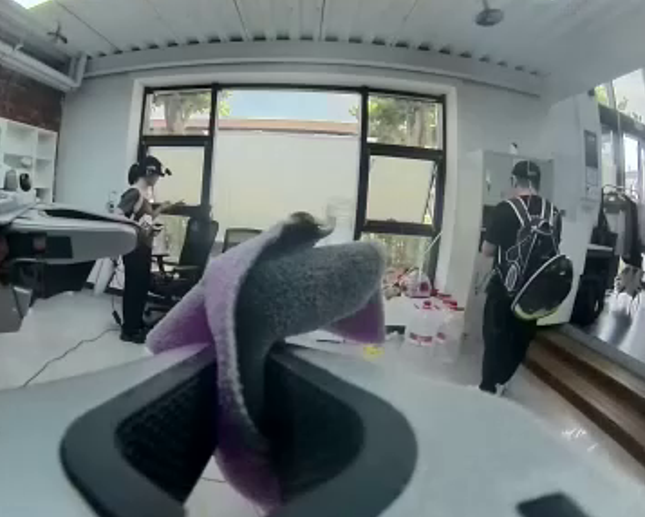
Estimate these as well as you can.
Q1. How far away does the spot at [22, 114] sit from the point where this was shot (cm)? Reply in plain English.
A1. 154 centimeters.

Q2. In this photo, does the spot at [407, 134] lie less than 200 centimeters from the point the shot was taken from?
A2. No

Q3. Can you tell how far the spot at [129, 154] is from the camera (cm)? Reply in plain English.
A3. Close to 241 centimeters.

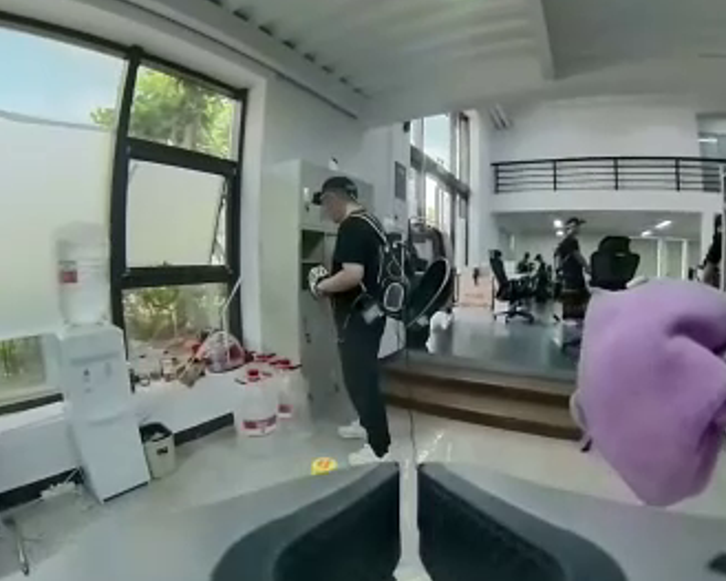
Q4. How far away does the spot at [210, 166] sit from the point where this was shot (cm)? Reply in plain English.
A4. 239 centimeters.

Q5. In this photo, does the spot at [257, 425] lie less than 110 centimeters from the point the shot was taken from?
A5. No

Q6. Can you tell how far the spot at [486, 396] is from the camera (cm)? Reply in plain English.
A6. Close to 245 centimeters.

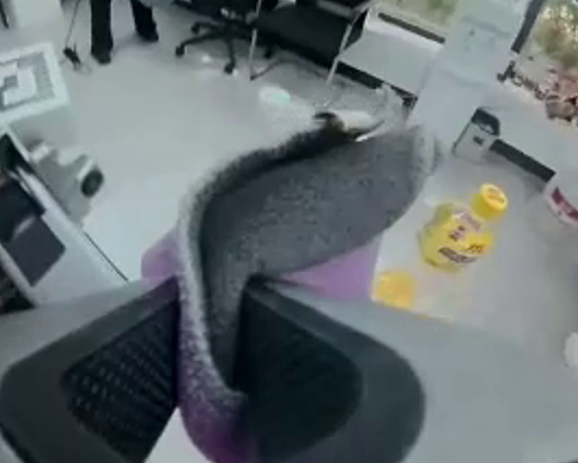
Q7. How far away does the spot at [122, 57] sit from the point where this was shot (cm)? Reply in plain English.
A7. 171 centimeters.

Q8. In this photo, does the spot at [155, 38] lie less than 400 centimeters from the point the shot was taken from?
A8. Yes

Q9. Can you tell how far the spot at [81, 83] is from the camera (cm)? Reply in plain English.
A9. Close to 150 centimeters.

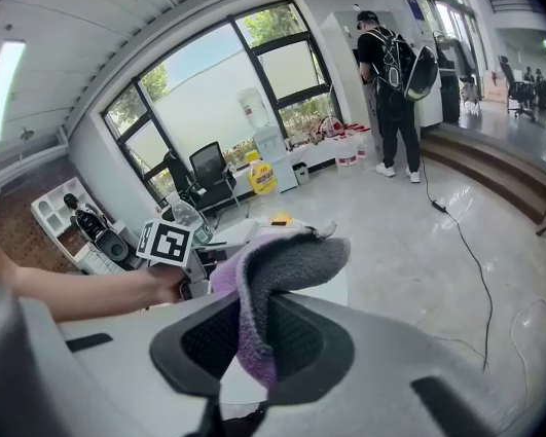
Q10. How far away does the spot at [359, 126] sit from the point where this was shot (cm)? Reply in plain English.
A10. 163 centimeters.

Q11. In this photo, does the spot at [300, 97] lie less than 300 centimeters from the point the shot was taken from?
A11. Yes

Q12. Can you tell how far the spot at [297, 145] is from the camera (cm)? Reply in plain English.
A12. Close to 215 centimeters.

